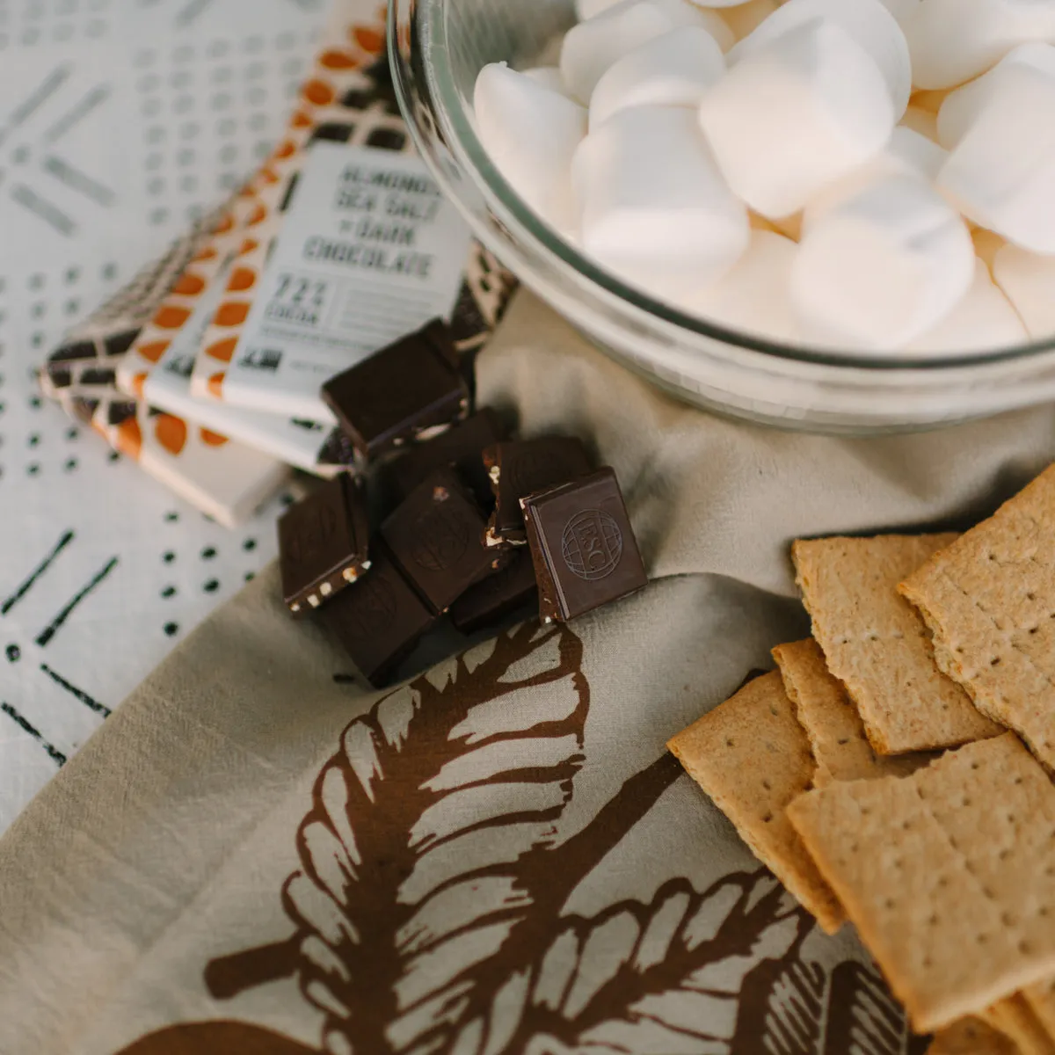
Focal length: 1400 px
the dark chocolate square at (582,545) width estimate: 2.1 centimeters
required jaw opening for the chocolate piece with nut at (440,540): 2.1 centimeters
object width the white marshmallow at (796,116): 3.0 centimeters
